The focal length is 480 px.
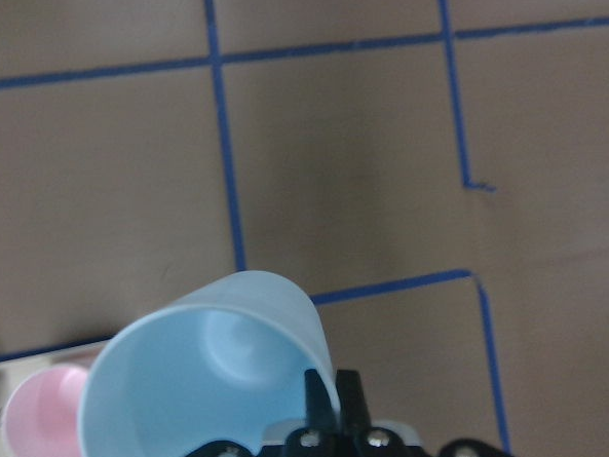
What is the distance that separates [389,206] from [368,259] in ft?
0.188

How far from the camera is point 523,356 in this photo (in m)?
0.493

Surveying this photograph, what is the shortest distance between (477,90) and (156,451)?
1.532ft

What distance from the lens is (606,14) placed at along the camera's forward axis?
0.534 meters

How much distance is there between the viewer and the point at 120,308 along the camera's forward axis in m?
0.435

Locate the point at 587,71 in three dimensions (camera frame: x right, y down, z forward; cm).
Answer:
(31.3, -17.3, 52.5)

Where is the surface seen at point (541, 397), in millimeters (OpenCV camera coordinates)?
(245, 175, 493)

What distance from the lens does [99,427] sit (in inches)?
5.81

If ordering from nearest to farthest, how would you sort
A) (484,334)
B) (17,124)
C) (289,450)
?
1. (289,450)
2. (17,124)
3. (484,334)

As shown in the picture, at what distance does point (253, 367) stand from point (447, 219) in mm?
332

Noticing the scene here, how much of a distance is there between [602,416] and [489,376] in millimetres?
137

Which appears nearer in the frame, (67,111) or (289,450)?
(289,450)

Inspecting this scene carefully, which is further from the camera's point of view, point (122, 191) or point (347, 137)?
point (347, 137)

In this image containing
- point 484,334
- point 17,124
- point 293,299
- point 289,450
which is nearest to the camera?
point 289,450

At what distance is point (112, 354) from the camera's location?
15.5cm

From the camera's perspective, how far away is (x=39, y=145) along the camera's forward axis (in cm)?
43.3

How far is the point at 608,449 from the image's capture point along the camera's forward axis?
502 millimetres

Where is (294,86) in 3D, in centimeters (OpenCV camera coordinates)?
(-1.0, -14.1, 47.3)

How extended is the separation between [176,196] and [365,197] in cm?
18.4

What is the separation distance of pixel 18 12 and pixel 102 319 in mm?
294

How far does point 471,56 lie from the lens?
1.656ft

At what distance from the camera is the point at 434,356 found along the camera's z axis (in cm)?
47.8

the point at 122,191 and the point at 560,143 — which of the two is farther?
the point at 560,143
